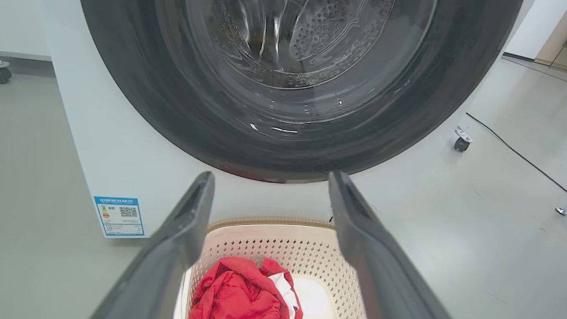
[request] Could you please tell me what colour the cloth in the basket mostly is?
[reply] The cloth in the basket is mostly red.
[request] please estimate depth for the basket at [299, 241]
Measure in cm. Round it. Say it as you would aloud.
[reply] Fifty-two centimetres.
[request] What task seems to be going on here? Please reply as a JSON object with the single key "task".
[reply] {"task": "handling laundry between a basket and a washing machine"}
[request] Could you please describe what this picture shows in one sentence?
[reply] A gripper's two fingers reach towards a pale, perforated basket holding red and white cloth, in front of a white front-loading machine with a large round dark-rimmed door.
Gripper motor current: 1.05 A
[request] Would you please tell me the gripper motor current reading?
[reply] The gripper motor current reads 1.05 A.
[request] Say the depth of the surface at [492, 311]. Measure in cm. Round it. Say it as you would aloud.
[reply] Sixty-seven centimetres.
